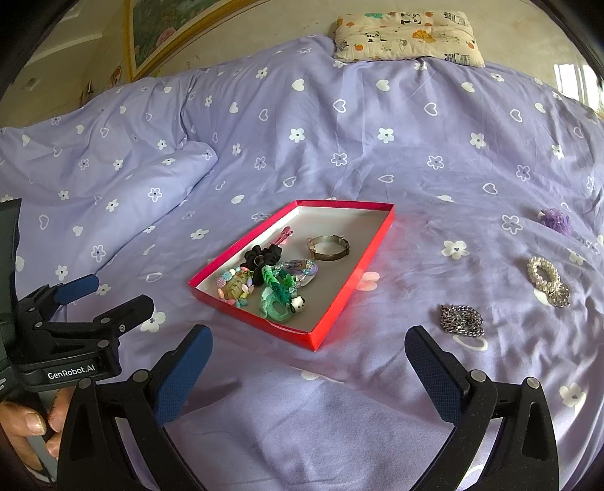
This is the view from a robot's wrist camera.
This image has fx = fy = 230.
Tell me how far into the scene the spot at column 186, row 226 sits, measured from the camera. 51.6cm.
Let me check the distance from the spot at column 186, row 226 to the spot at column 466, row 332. 58.3cm.
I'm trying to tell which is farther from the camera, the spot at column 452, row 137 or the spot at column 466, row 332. The spot at column 452, row 137.
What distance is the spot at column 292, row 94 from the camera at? 52.5cm.
